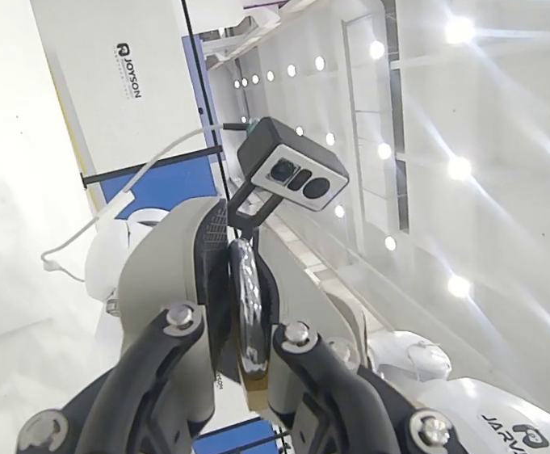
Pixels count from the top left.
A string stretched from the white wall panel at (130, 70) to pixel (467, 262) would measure 4.28 metres.
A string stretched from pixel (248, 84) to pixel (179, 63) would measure 4.29 metres.
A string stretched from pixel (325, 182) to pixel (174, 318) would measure 0.18 metres.
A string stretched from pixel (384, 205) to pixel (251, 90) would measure 3.27 metres.
